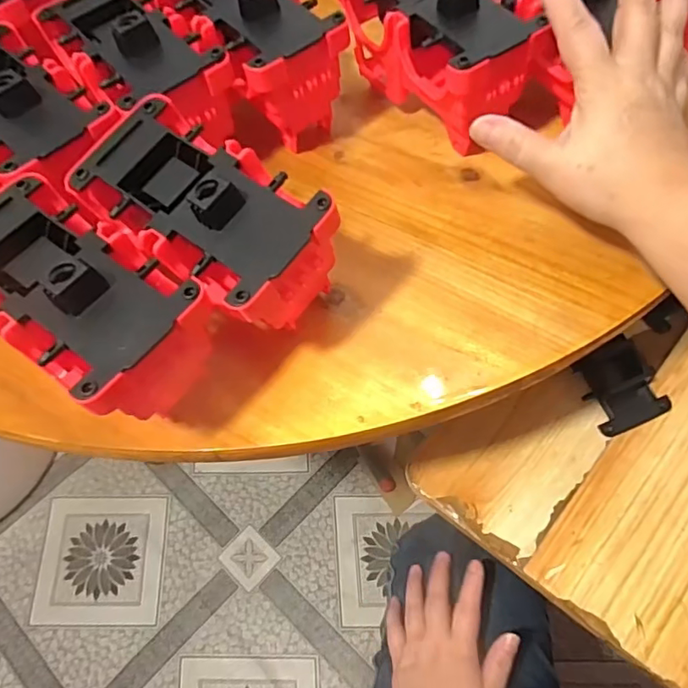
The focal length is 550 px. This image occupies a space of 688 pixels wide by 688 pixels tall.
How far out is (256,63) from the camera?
365 millimetres

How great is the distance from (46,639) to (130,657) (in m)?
0.156

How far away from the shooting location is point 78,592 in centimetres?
100.9

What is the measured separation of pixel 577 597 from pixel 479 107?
380 millimetres

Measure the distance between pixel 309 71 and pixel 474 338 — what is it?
21.3cm

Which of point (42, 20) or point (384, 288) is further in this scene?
point (42, 20)

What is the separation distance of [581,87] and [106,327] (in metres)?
0.293

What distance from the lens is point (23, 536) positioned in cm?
106.8

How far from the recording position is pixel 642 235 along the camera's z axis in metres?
0.304

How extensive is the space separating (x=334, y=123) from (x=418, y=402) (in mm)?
257

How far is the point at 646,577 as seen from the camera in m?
0.426

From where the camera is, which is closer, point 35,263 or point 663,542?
point 35,263

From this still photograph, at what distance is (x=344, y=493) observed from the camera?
104.1 cm

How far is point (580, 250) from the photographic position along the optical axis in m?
0.376

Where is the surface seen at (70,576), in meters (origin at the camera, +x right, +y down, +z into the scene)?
(-0.496, 0.426, 1.029)

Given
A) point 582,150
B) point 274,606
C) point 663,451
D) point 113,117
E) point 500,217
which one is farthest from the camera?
point 274,606

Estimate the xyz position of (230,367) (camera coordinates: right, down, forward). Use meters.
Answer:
(-0.072, 0.016, 0.360)

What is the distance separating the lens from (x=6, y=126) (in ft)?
1.191

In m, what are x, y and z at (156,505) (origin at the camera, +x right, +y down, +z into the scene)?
(-0.358, 0.311, 1.075)

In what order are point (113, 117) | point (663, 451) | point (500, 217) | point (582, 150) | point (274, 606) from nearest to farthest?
point (582, 150)
point (113, 117)
point (500, 217)
point (663, 451)
point (274, 606)

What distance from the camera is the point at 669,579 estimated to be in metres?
0.423

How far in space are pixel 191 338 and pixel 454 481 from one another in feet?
0.926

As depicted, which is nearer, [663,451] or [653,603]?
[653,603]
